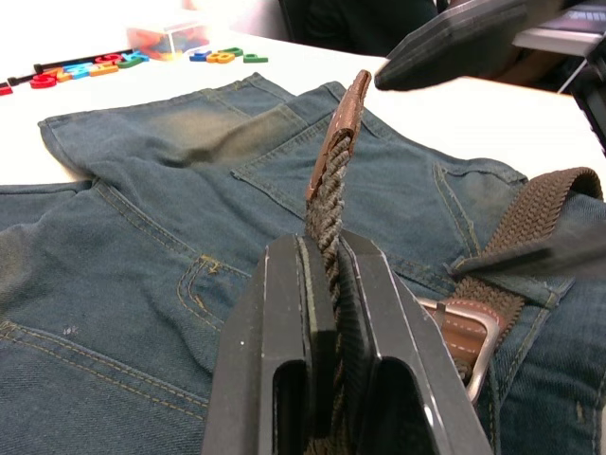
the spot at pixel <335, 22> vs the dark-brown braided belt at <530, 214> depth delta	59 centimetres
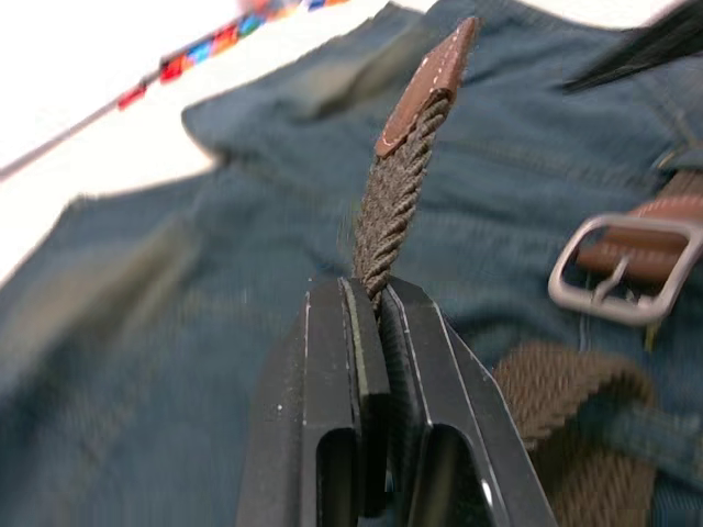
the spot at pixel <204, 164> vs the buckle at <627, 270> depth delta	21 centimetres
